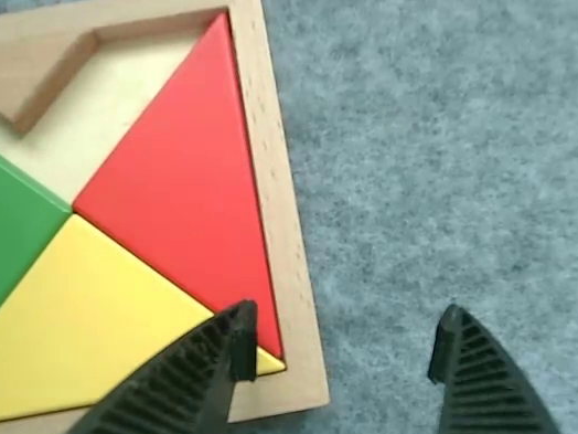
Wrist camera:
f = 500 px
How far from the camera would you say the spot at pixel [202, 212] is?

5.3 in

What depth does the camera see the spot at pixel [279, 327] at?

5.1 in

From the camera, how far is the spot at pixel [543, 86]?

5.9 in

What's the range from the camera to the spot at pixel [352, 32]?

6.0 in

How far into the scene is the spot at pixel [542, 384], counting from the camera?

5.3 in

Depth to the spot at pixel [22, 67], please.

5.7 in

